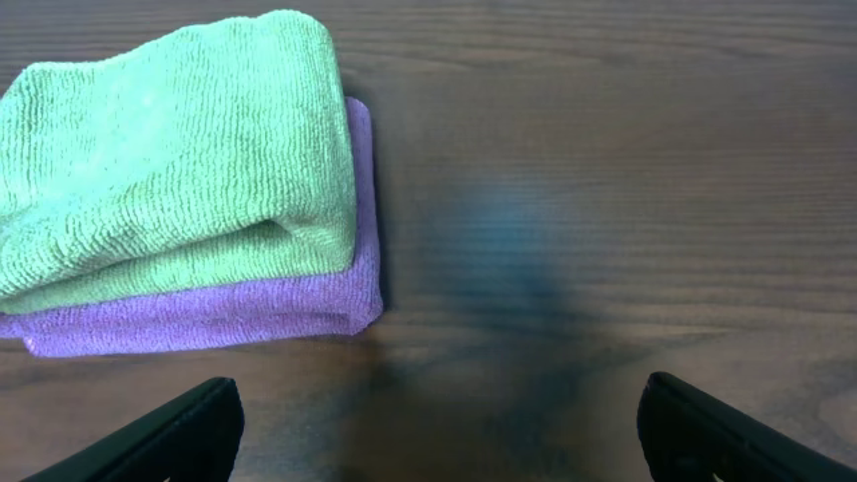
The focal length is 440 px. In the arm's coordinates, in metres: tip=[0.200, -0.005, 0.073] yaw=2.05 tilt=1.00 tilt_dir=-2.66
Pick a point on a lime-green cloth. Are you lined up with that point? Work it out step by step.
Lime-green cloth: pixel (177, 165)
Spot straight below the gripper: (428, 442)
Gap right in the image ~ -0.079 m
Gap up in the image ~ 0.070 m
Image right, in the arm's axes = (cos(yaw), sin(yaw)) = (cos(2.05), sin(2.05)) = (-0.461, 0.887)
Image up, in the arm's axes = (-sin(yaw), cos(yaw)) = (-0.887, -0.461)
Move = gap right * image right + gap up * image up = -0.079 * (-0.461, 0.887) + 0.070 * (-0.887, -0.461) = (-0.026, -0.102) m
Goal = tip + move = (0.200, -0.005) + (-0.026, -0.102) = (0.174, -0.107) m
Distance to move = sqrt((-0.026)**2 + (-0.102)**2) = 0.105 m
Lined up (within 0.02 m)? 0.105 >= 0.02, so no
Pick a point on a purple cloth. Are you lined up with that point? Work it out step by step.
Purple cloth: pixel (260, 309)
Spot straight below the gripper: (428, 442)
Gap right in the image ~ -0.066 m
Gap up in the image ~ 0.044 m
Image right, in the arm's axes = (cos(yaw), sin(yaw)) = (cos(2.05), sin(2.05)) = (-0.461, 0.887)
Image up, in the arm's axes = (-sin(yaw), cos(yaw)) = (-0.887, -0.461)
Move = gap right * image right + gap up * image up = -0.066 * (-0.461, 0.887) + 0.044 * (-0.887, -0.461) = (-0.009, -0.079) m
Goal = tip + move = (0.200, -0.005) + (-0.009, -0.079) = (0.191, -0.084) m
Distance to move = sqrt((-0.009)**2 + (-0.079)**2) = 0.080 m
Lined up (within 0.02 m)? 0.080 >= 0.02, so no
